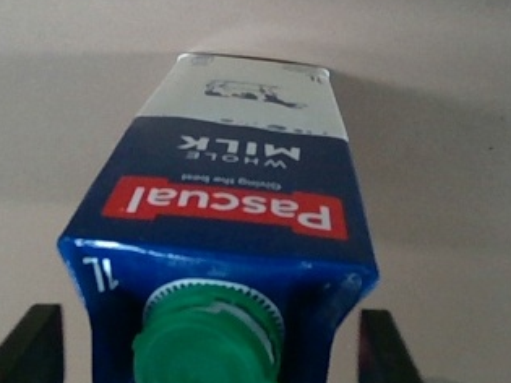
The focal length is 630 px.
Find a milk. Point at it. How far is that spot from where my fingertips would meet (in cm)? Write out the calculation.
Where the fingertips would meet: pixel (210, 353), depth ≈ 16.4 cm
Milk: pixel (221, 255), depth ≈ 13.5 cm
Forward = object depth − fingertip depth = 13.5 − 16.4 = -2.9 cm
Right of the fingertips ≈ 0.4 cm
Down from the fingertips ≈ -3.2 cm
Straight-line distance = √(forward² + right² + down²) = √((-2.9)² + 0.4² + (-3.2)²) = 4.3 cm
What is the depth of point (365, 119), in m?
0.32
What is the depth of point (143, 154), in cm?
17.9
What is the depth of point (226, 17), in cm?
30.7
